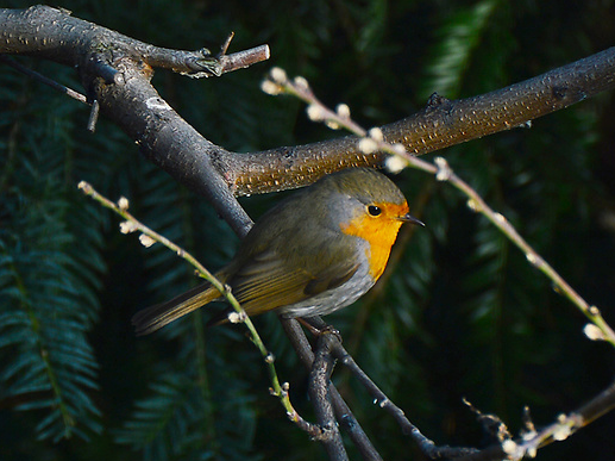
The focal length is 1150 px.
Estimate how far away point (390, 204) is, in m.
0.479
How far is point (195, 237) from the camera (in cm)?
48.9
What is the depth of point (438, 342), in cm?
58.2
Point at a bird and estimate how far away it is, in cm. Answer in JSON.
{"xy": [306, 251], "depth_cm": 48.8}
